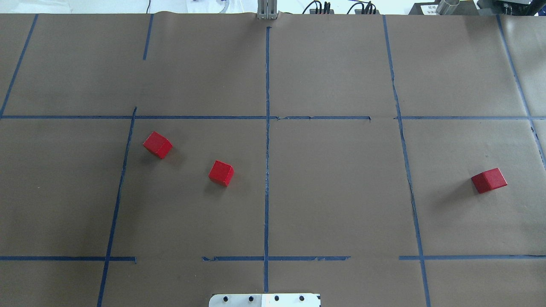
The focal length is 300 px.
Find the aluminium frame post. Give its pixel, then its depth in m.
(267, 10), 0.994 m
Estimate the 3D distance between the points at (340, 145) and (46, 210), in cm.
82.1
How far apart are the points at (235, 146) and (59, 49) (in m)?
0.68
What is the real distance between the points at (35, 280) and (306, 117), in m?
0.82
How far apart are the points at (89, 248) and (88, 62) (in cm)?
59.0
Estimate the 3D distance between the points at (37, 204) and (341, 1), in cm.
124.3
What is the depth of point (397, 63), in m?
0.97
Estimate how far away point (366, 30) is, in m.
1.02
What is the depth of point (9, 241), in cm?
76.2
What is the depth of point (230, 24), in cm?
102.4
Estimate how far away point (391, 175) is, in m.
0.84
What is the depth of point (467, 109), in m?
0.91
